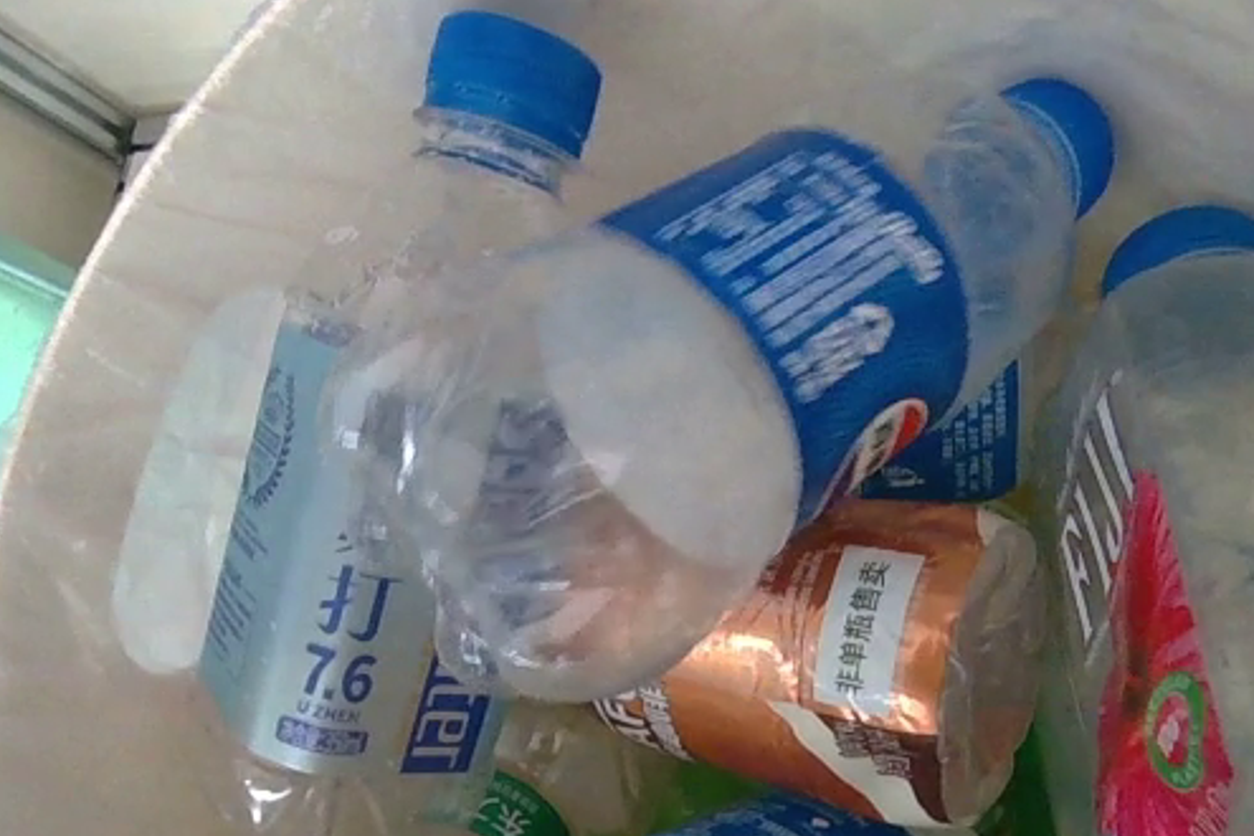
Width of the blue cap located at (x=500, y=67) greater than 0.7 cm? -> yes
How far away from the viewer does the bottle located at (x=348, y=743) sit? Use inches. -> around 7.0 in
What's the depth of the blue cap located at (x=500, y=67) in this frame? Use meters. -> around 0.168 m
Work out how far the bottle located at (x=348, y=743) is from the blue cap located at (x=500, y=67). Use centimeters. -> around 12.0 cm
